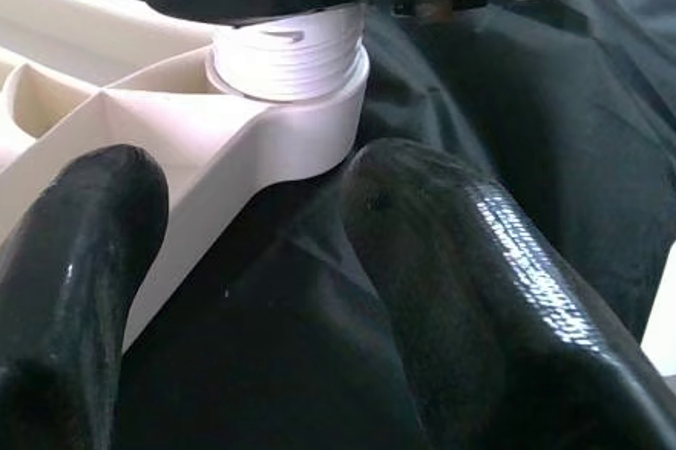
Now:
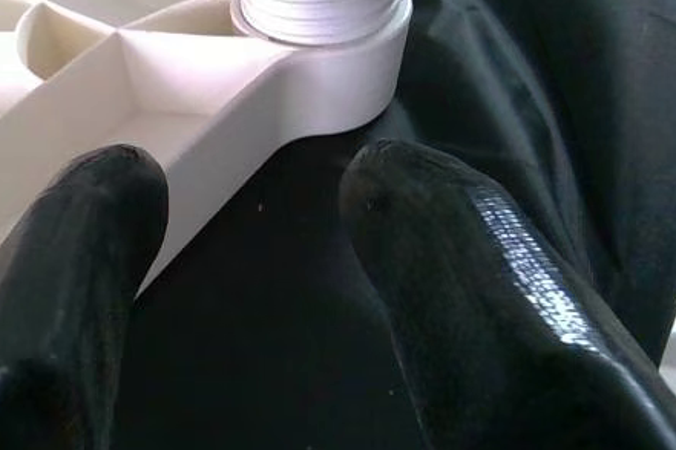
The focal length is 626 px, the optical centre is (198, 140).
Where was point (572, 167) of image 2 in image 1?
hidden
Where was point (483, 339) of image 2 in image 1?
on the gripper
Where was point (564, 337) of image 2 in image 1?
on the gripper
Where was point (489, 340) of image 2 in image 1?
on the gripper
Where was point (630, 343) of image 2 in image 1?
on the gripper
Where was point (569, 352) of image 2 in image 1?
on the gripper
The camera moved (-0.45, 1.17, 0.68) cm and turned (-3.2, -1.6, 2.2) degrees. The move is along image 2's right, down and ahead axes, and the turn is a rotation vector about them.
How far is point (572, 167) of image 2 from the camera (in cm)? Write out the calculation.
Same point in image 1: hidden, so can't triangulate
Depth by eye ≈ 16.2 cm
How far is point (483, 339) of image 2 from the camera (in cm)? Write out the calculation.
Same point in image 1: it moves with the camera, so can't triangulate
Depth by eye ≈ 6.1 cm
